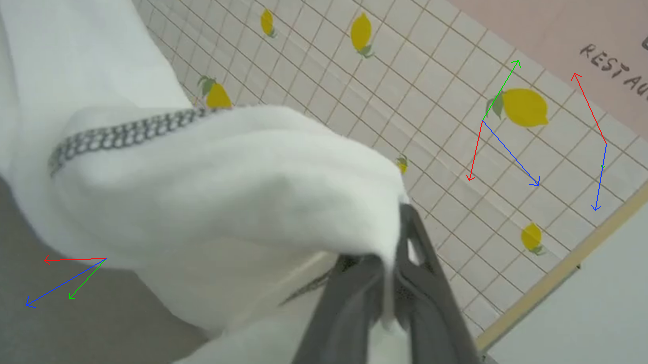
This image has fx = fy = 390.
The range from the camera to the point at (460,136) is twenty-three inches.
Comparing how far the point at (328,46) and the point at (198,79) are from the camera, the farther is the point at (198,79).
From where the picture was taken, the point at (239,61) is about thirty-one inches away.
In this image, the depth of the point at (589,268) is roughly twenty-seven inches.
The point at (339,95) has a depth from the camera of twenty-seven inches.
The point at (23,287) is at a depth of ten inches.
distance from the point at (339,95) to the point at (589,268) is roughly twenty-two inches
